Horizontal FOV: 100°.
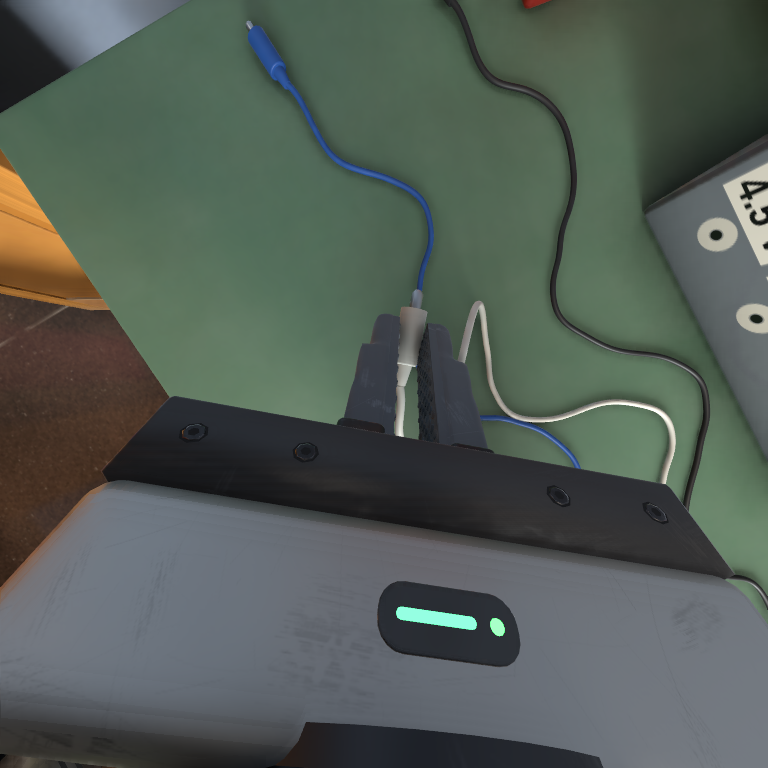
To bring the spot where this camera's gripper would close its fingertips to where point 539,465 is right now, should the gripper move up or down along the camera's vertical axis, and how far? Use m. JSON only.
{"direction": "down", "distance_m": 0.040}

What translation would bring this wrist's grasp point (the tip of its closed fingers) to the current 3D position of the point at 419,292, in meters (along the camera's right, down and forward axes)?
(0.005, -0.020, -0.004)

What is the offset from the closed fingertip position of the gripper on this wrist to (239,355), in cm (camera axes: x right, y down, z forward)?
(-11.8, 0.1, 8.3)

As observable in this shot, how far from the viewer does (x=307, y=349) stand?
236 millimetres

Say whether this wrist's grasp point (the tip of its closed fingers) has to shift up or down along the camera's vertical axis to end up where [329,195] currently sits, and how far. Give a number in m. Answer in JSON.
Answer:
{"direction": "up", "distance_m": 0.114}

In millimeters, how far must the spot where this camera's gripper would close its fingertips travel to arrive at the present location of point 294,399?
122

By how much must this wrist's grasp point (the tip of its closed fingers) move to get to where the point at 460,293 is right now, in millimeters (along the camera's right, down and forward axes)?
(46, -46, 88)

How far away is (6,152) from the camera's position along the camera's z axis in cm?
21.6

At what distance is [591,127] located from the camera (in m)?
0.235

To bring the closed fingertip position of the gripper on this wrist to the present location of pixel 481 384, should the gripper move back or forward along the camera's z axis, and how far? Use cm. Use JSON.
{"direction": "forward", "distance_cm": 9.4}

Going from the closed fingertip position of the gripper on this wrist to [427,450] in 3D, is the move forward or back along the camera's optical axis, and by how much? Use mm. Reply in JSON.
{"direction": "back", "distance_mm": 84}

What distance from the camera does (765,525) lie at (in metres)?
0.266

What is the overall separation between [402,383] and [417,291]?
0.043 metres

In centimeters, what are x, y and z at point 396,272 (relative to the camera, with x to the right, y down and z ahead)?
(0.9, -8.2, 23.5)

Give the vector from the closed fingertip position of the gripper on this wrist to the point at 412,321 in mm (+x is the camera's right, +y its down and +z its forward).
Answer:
(1, -6, -7)

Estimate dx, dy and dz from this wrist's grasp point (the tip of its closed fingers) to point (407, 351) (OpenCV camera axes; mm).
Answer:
(-1, 7, -6)

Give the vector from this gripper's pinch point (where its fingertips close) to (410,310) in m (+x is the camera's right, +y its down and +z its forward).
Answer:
(0.000, -0.011, -0.007)

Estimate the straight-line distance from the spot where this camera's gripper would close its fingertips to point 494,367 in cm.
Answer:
11.9
